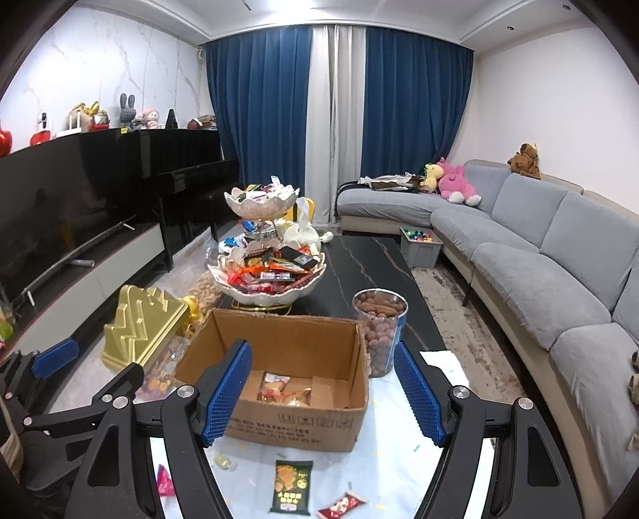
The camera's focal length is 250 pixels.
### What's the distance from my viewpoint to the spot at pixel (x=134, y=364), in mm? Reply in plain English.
From the viewpoint of this photo, the spot at pixel (x=134, y=364) is 121 mm away.

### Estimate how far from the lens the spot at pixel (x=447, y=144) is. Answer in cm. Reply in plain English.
The spot at pixel (x=447, y=144) is at a depth of 219.3 cm.

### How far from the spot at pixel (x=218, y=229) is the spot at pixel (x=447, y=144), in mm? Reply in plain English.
The 3D distance between the spot at pixel (x=447, y=144) and the spot at pixel (x=218, y=229) comes to 2520 mm.

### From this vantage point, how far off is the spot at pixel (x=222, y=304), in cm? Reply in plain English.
The estimated depth of the spot at pixel (x=222, y=304) from the camera is 61.6 cm.

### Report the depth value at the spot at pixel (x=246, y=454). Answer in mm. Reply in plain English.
In this image, the depth of the spot at pixel (x=246, y=454) is roughly 281 mm.

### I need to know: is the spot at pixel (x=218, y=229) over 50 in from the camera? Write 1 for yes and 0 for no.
1

